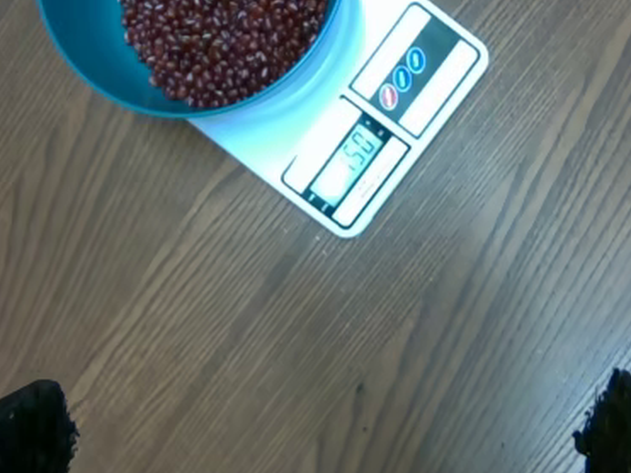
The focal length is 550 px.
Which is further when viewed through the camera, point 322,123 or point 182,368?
point 182,368

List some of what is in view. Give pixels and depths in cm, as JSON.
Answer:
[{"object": "small white scale", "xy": [427, 67], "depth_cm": 34.1}, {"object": "deep blue bowl", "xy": [75, 16], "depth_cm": 30.8}]

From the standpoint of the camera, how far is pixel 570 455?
350mm

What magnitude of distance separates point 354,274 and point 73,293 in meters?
0.202

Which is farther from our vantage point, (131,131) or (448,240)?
(131,131)

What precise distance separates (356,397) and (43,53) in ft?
1.084

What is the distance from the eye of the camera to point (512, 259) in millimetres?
353

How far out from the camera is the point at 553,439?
35.2 cm

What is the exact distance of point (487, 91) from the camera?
0.353 m

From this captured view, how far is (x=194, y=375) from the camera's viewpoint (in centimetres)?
39.1

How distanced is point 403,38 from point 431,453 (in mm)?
269

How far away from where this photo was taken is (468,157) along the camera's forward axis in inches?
14.01

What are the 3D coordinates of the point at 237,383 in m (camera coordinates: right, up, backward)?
(-0.053, -0.101, -0.386)

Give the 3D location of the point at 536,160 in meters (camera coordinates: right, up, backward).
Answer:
(0.143, 0.049, -0.349)

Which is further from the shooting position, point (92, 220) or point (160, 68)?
point (92, 220)

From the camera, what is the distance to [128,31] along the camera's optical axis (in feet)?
1.108

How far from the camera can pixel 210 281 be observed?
1.270 ft

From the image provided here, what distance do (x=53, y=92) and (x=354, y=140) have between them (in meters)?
0.225
